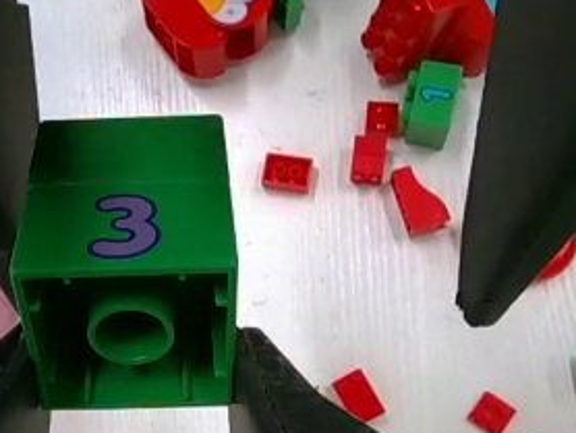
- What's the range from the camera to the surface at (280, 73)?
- Looks like 441 mm.
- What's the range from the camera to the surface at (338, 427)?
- Looks like 95 mm.
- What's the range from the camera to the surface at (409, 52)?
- Looks like 406 mm.
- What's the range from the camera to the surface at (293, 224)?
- Looks like 418 mm.
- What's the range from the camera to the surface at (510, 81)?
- Looks like 151 mm.
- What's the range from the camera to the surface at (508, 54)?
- Looks like 152 mm.
